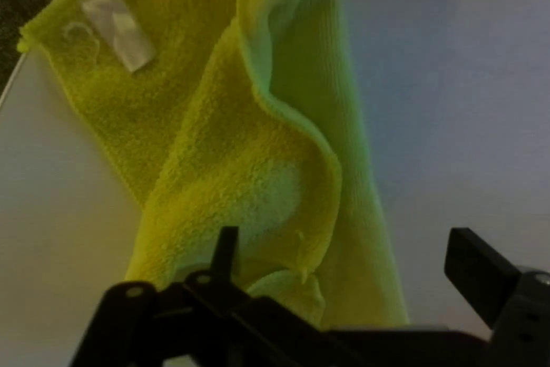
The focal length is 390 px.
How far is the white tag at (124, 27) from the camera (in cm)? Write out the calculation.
True span: about 1.8 cm
Endpoints: (105, 40), (135, 20)
Span in pixels = sqrt((135 - 105)^2 + (40 - 20)^2) = 36 px
Depth = focal length * true span / span in pixels = 390 * 1.8 / 36 = 19.5 cm
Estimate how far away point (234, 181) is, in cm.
20.3
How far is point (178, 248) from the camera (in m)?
0.20
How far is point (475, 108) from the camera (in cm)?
22.6
